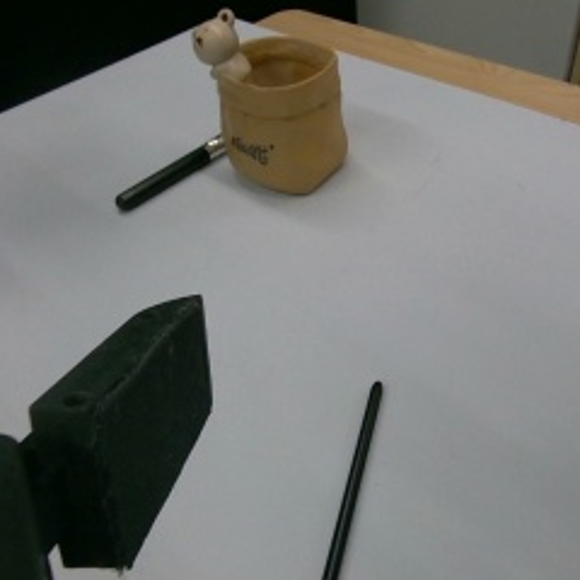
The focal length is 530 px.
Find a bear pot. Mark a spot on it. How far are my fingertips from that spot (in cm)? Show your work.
Where the fingertips would meet: pixel (410, 319), depth ≈ 11.2 cm
Bear pot: pixel (283, 114), depth ≈ 30.8 cm
Forward = object depth − fingertip depth = 30.8 − 11.2 = 19.6 cm
Right of the fingertips ≈ -5.9 cm
Down from the fingertips ≈ -10.9 cm
Total distance = √(forward² + right² + down²) = √(19.6² + (-5.9)² + (-10.9)²) = 23.2 cm
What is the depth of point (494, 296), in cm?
28.3
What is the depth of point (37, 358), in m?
0.27
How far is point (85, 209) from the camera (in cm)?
35.8
